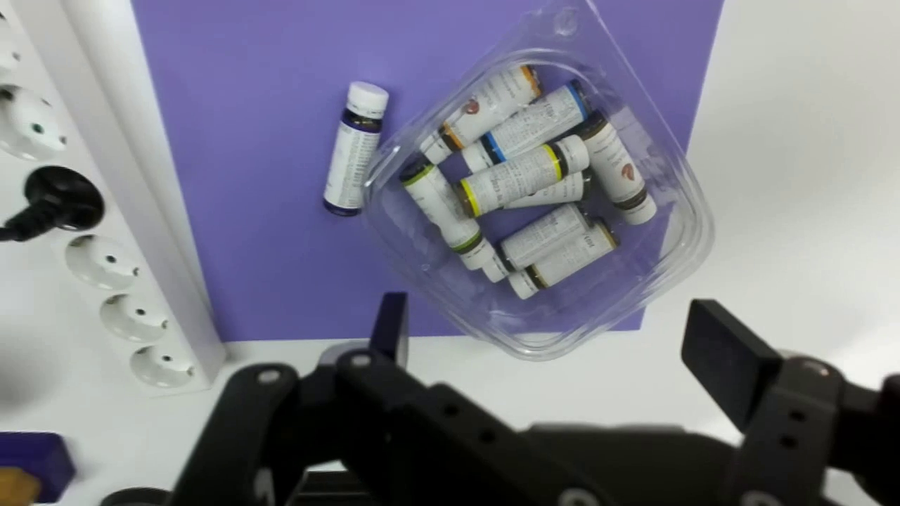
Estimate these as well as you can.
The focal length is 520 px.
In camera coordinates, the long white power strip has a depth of 0.297 m.
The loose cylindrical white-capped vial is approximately 0.023 m in width.
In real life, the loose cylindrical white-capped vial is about 0.079 m long.
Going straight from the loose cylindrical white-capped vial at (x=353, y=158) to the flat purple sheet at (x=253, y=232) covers 0.098 m.
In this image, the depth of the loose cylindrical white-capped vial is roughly 0.298 m.
